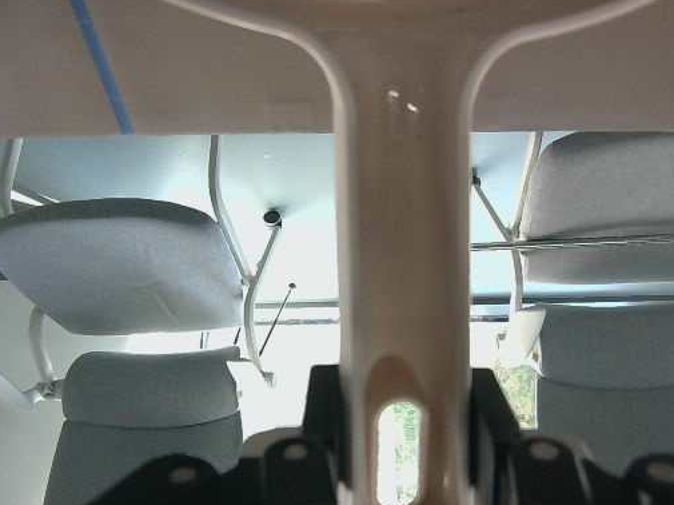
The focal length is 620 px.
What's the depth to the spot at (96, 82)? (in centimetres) Approximately 48 centimeters.
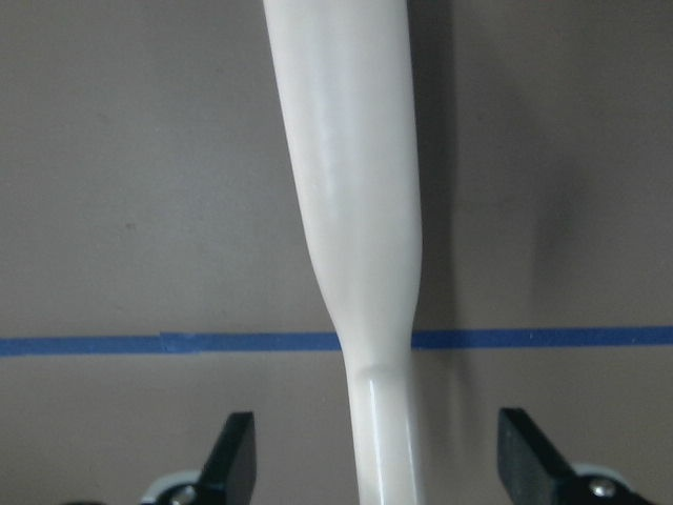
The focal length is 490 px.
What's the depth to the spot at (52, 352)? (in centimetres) Approximately 23 centimeters.
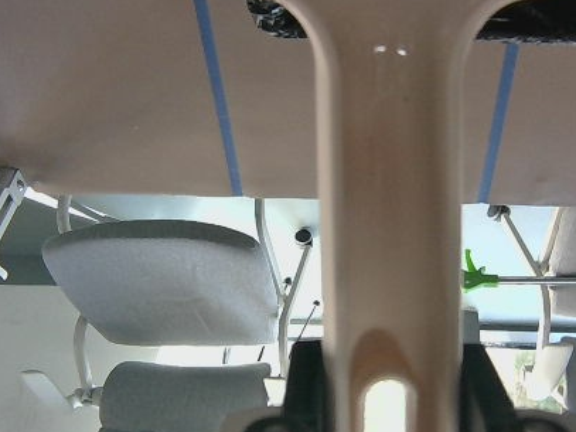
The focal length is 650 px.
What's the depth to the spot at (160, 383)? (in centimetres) Approximately 151 centimeters.
